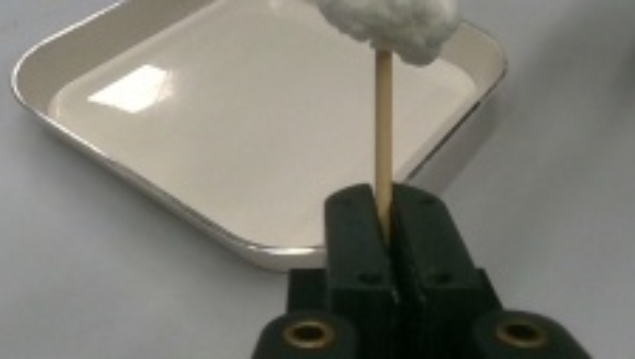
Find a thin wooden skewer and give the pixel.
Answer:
(385, 74)

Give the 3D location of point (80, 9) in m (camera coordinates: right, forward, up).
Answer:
(-0.112, 0.292, 0.080)

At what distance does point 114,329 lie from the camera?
0.172 metres

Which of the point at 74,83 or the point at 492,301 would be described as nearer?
the point at 492,301

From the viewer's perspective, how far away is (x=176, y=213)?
0.626 feet

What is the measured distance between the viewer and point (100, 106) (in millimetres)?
238

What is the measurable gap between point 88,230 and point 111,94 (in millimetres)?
68

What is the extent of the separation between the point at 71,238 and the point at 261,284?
63 mm

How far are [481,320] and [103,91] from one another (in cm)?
20.8

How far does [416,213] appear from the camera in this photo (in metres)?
0.096

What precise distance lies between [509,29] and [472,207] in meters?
0.124

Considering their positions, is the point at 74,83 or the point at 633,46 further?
the point at 633,46

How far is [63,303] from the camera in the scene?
0.177 meters

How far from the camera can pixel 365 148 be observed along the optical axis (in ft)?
0.749

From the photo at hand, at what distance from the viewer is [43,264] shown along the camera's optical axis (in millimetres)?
187

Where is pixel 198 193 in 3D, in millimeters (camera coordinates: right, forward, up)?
(-40, 208, -5)

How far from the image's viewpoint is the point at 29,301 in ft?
0.581

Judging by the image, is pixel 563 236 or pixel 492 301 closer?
pixel 492 301
